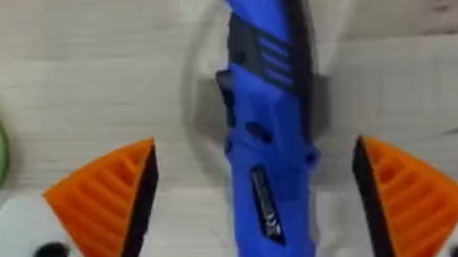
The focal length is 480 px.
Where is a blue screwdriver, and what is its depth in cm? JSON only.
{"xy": [265, 154], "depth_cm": 27.3}
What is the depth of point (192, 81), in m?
0.31
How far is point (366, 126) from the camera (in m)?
0.30
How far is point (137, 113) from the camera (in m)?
0.32
